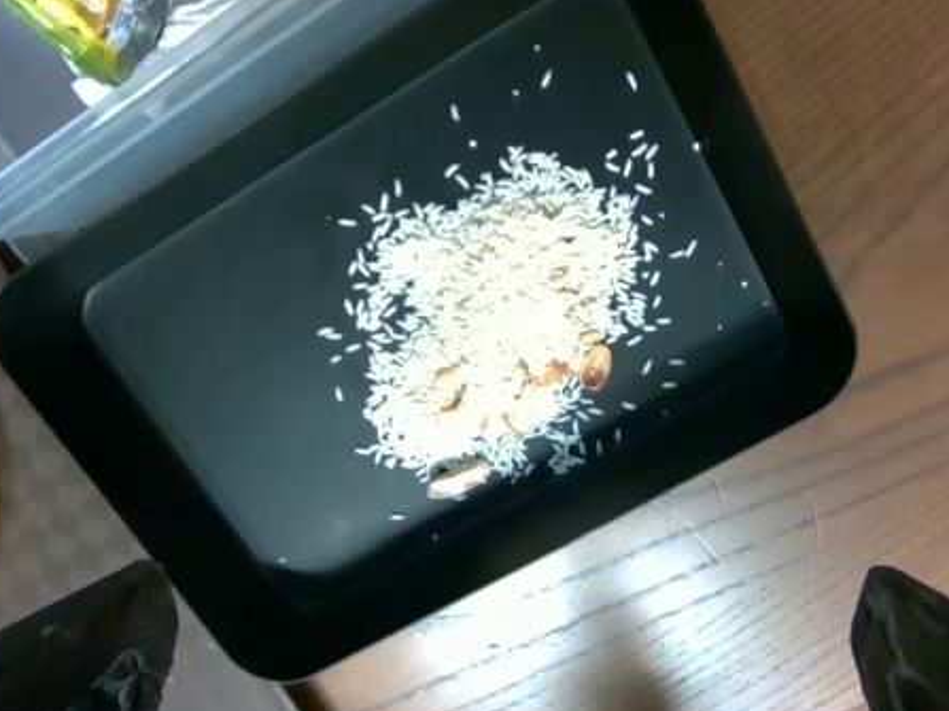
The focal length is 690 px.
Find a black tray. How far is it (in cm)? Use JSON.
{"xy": [164, 355], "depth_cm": 28.3}
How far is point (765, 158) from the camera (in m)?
0.230
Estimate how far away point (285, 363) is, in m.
0.283
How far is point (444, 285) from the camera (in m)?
0.273
